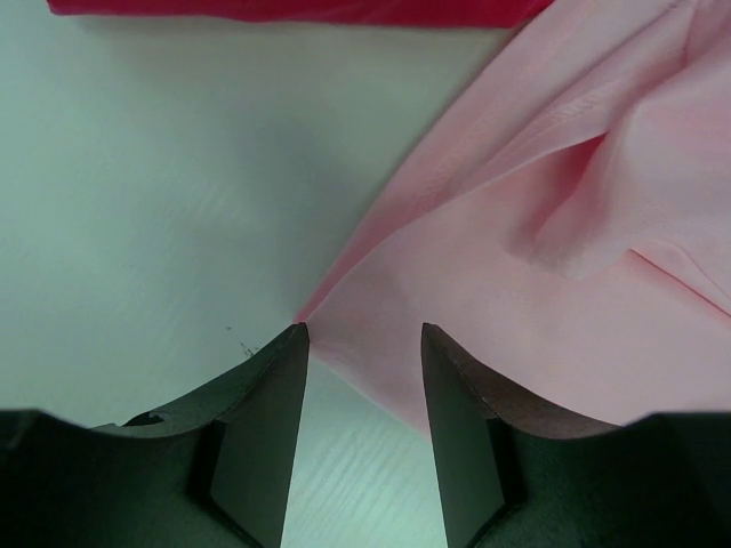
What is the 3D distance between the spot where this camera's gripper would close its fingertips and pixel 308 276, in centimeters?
3.2

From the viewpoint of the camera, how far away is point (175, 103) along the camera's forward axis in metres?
0.159

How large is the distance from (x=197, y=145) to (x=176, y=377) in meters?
0.085

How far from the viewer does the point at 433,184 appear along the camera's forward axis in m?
0.166

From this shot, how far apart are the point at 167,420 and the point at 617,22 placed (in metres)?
0.200

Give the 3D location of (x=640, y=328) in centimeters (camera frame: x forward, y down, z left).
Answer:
(17.5, 1.9, -10.8)

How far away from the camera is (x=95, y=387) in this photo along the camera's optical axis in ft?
0.540

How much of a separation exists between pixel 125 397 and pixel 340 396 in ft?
0.264

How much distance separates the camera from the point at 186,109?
0.159 meters

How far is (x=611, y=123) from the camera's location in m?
0.155

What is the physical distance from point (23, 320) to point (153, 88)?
0.096m

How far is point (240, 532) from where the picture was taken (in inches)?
2.99

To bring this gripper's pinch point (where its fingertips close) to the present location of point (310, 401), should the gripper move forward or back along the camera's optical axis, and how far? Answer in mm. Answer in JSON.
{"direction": "forward", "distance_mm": 21}

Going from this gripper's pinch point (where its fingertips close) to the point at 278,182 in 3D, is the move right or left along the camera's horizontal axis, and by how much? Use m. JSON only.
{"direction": "left", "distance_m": 0.031}

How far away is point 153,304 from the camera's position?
16.4cm

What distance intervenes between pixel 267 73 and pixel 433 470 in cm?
16.2

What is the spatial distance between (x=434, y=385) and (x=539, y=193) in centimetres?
8.9

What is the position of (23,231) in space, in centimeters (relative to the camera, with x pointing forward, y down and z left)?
(15.9, -1.8, 12.4)

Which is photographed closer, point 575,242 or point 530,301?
point 575,242

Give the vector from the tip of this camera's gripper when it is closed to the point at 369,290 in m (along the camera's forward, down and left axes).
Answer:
(0.018, -0.014, -0.002)

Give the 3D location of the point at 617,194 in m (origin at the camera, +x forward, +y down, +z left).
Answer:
(0.144, -0.028, -0.081)

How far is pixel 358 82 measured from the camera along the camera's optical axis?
162 mm

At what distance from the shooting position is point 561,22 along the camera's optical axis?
6.51 inches

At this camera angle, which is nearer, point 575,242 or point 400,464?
point 575,242
